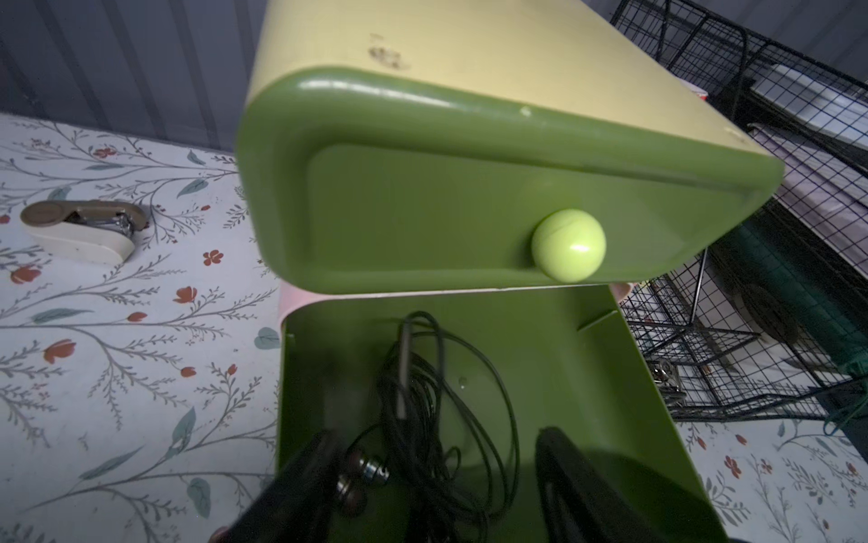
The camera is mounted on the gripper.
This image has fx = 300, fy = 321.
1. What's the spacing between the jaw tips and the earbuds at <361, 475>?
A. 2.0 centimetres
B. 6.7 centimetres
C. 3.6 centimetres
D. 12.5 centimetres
B
